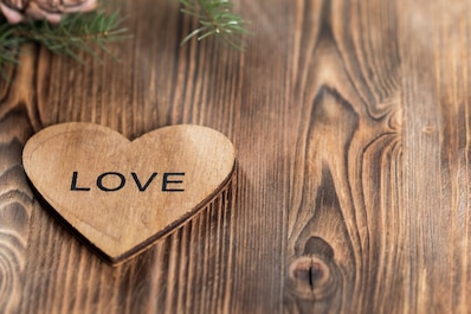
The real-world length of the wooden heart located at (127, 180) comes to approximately 68 mm.
